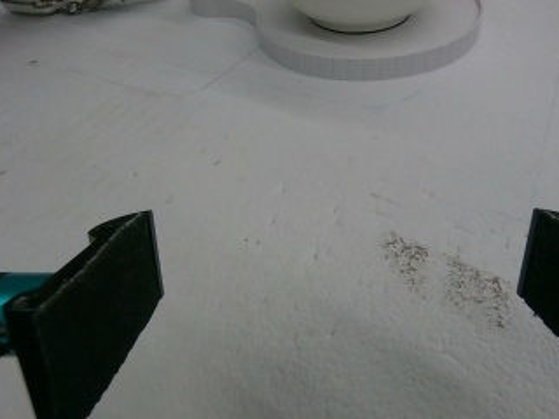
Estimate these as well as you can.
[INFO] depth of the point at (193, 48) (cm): 30.0
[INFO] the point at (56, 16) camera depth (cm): 38.5
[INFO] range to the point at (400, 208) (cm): 16.5
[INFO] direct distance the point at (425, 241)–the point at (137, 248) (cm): 11.3
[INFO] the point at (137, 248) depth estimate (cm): 8.3
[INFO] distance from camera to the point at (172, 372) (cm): 13.1
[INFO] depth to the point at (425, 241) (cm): 15.2
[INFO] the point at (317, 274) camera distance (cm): 14.9
